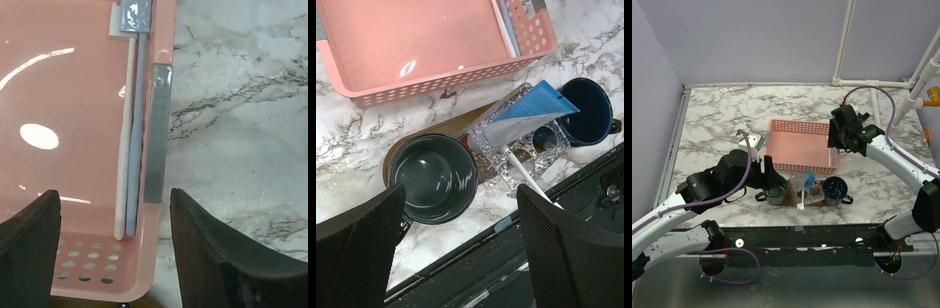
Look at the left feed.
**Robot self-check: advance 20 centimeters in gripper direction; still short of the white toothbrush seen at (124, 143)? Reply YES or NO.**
NO

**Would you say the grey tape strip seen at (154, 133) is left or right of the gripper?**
right

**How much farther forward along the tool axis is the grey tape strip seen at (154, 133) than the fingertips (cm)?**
5 centimeters

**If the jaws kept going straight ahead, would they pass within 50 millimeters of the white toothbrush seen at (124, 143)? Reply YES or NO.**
NO

